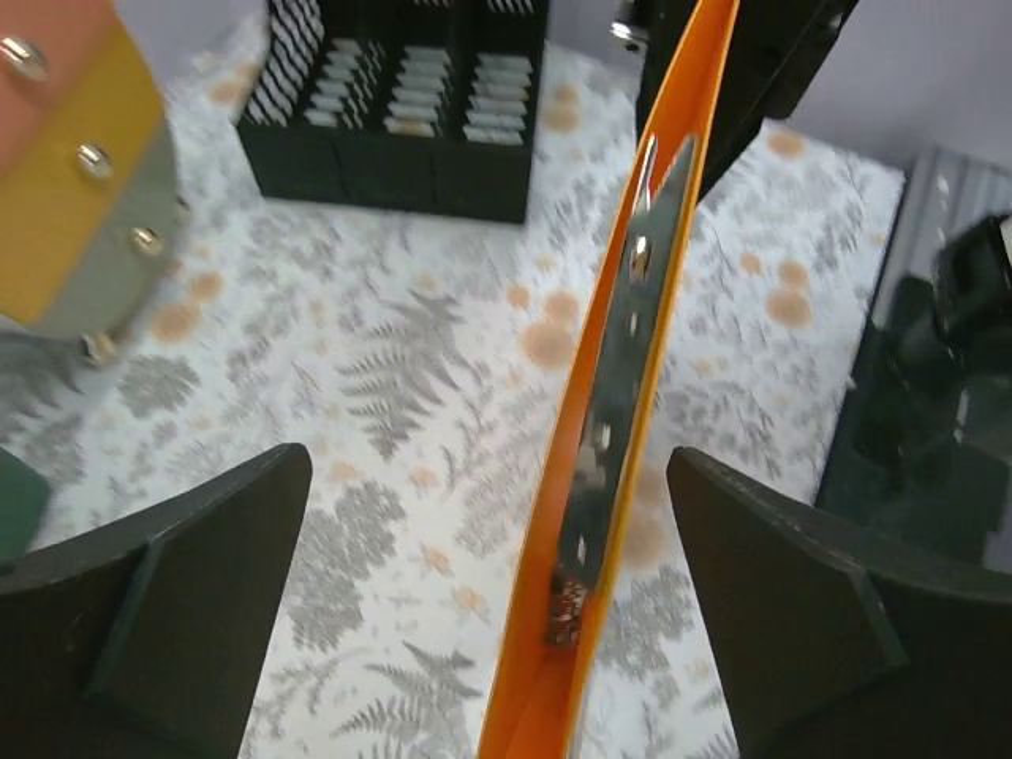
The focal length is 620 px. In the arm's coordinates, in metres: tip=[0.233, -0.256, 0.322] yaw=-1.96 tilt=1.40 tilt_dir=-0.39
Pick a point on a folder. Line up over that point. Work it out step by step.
Folder: pixel (620, 396)
Spot straight below the gripper: (472, 639)
Offset right in the picture: about 0.026 m
Offset up in the picture: about 0.001 m
Picture right, in the arm's axes = (cos(yaw), sin(yaw)) = (cos(-1.96), sin(-1.96)) = (-0.379, -0.925)
Picture up, in the arm's axes = (-sin(yaw), cos(yaw)) = (0.925, -0.379)
Move = offset right * picture right + offset up * picture up = 0.026 * (-0.379, -0.925) + 0.001 * (0.925, -0.379) = (-0.009, -0.024) m
New position = tip + move = (0.233, -0.256) + (-0.009, -0.024) = (0.224, -0.280) m
Length of the move = sqrt((-0.009)^2 + (-0.024)^2) = 0.026 m
Lined up already (within 0.02 m)? 0.026 >= 0.02, so no
